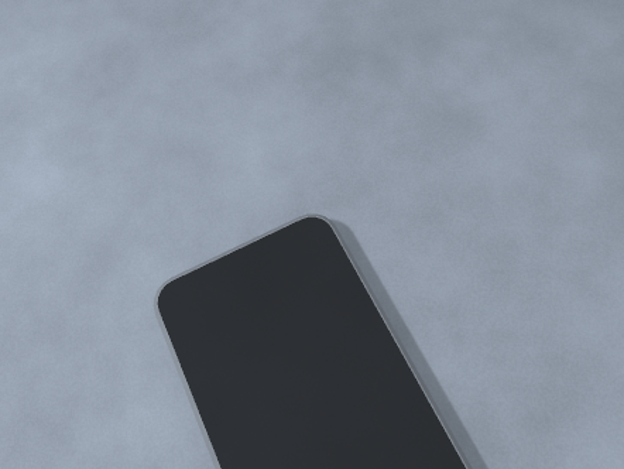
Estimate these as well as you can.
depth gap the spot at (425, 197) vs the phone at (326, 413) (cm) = 3.5
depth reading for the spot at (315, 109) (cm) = 23.4
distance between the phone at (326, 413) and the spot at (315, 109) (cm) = 12.0
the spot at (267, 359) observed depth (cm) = 18.8
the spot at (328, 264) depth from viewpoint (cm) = 20.0
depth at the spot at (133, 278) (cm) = 21.0
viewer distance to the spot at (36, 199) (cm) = 22.4
